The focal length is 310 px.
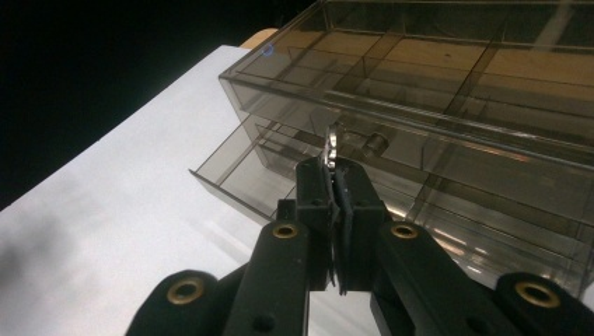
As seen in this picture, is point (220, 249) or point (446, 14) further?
point (220, 249)

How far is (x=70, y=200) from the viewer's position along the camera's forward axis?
0.356 m

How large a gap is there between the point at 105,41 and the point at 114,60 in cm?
3.0

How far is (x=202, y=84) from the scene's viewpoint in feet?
1.487

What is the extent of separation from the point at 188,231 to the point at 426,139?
0.217 m

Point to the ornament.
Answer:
(332, 146)

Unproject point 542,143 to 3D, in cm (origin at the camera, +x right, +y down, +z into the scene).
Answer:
(9.5, -1.0, 11.6)

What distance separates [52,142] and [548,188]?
547 mm

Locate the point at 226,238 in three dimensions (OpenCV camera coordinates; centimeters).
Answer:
(-5.9, 5.9, 25.7)

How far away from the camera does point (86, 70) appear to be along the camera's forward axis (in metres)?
0.450

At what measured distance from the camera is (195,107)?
0.416m

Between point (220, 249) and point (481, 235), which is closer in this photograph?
point (481, 235)

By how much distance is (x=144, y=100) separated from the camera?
53.5 centimetres

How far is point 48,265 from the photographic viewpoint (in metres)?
0.296

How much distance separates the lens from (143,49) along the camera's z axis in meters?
0.524

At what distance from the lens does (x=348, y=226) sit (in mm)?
79

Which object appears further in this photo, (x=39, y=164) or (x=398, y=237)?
(x=39, y=164)

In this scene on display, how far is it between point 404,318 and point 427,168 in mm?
108
